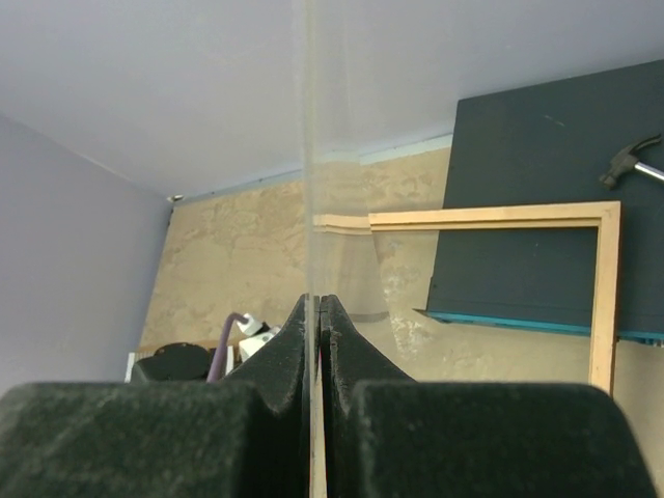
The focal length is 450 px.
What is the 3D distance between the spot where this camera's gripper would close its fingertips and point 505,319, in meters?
0.376

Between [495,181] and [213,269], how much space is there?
53.5 cm

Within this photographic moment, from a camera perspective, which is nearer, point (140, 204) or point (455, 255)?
point (455, 255)

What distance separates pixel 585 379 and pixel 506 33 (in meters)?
0.365

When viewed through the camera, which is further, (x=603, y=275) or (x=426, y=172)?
(x=426, y=172)

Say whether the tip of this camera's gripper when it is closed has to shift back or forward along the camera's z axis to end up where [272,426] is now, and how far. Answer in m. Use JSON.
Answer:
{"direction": "back", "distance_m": 0.105}

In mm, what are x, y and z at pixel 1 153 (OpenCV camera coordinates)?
(-580, -169, 774)

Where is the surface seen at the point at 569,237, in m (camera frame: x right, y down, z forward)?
(0.242, -0.012, 0.462)

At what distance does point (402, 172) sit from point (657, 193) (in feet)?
1.051

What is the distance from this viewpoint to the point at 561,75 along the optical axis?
521 mm

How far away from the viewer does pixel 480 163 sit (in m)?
0.545

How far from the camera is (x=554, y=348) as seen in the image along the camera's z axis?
0.476 meters

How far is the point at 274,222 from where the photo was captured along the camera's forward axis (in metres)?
0.791

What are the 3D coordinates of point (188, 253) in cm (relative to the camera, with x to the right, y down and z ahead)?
(-29.1, 1.0, 90.5)

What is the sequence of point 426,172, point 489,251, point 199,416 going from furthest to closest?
1. point 426,172
2. point 489,251
3. point 199,416

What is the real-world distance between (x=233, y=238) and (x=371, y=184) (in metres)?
0.295

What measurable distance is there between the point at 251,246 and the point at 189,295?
0.171 metres

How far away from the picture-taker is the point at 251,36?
53.5 centimetres

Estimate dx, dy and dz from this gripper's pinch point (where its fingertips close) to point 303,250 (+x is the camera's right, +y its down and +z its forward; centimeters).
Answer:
(-4.2, -1.5, 58.2)

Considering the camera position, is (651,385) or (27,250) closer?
(651,385)

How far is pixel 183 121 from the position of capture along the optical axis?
2.377 ft

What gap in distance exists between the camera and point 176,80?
629 mm

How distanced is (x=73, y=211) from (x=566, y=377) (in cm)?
87.6

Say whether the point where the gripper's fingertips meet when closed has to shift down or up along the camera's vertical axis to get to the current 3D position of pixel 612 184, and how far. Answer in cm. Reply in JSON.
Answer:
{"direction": "up", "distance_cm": 8.2}

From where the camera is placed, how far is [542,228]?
47.9 cm

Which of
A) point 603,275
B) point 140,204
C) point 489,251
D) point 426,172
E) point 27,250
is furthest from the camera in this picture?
point 140,204

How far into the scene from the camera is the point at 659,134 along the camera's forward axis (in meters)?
0.438
